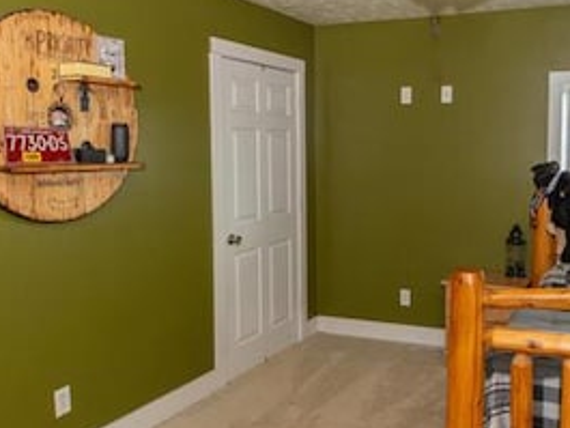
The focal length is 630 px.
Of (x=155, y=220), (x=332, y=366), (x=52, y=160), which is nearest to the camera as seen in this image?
(x=52, y=160)

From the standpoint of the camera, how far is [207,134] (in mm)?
3655

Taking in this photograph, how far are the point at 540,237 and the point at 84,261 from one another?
7.69 feet

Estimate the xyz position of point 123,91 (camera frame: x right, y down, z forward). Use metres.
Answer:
(-0.71, -0.57, 3.12)

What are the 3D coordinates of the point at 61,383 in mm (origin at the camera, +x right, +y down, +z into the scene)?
(-918, 724, 2942)

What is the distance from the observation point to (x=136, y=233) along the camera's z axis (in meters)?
3.27

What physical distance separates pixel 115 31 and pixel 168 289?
1.31m

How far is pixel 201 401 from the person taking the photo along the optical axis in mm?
3651

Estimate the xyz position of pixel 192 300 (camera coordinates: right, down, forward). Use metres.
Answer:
(-0.48, 0.47, 3.64)

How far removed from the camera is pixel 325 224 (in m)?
4.71

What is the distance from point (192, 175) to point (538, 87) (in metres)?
2.17

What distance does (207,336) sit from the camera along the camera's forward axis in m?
3.75

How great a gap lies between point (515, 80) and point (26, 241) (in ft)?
9.43

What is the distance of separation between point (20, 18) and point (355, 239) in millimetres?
2626

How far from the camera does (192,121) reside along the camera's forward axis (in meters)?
3.54

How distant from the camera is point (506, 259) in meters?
3.96

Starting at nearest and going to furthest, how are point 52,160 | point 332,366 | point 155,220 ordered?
point 52,160 < point 155,220 < point 332,366

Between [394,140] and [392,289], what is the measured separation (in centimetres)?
106

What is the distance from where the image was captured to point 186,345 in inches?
142

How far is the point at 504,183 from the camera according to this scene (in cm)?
396

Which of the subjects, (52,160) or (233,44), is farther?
(233,44)

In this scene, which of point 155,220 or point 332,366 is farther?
point 332,366
